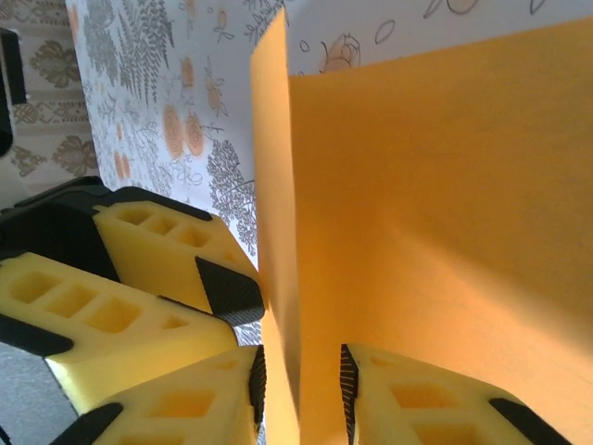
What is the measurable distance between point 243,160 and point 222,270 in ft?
0.324

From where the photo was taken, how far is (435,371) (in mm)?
73

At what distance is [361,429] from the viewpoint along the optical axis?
2.93 inches

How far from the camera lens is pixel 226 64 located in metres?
0.192

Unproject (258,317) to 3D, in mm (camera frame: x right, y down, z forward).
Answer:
(-14, 31, 120)

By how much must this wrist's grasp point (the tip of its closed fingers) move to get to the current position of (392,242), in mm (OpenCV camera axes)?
(32, -28, 35)

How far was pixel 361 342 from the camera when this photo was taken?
0.153 metres

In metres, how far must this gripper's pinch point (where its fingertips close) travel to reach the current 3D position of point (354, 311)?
0.061

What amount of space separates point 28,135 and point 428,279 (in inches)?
25.69

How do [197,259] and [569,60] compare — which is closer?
[569,60]

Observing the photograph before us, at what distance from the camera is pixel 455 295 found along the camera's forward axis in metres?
0.113

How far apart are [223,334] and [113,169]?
0.463 metres

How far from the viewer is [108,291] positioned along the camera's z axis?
9.3 centimetres

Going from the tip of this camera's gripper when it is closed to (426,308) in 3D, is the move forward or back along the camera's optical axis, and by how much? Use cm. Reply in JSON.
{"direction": "forward", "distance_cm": 2.9}

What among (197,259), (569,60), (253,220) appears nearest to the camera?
(569,60)

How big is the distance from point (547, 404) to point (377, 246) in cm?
6.7

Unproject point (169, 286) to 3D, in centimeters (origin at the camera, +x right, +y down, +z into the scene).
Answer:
(-4.5, 2.2, 12.5)

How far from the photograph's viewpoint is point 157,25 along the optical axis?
0.837ft

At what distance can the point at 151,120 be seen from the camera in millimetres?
311

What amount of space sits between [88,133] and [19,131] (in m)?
0.092

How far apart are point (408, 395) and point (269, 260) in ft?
0.191

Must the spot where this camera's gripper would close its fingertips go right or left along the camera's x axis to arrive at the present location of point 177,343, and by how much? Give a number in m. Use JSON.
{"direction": "left", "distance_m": 0.030}

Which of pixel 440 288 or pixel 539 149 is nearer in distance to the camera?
pixel 539 149

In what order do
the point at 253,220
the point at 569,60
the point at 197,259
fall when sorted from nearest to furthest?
the point at 569,60, the point at 197,259, the point at 253,220

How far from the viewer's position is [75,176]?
599 millimetres

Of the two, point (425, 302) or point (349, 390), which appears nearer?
point (349, 390)

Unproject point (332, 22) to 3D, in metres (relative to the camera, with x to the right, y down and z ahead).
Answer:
(0.012, -0.071, 0.128)
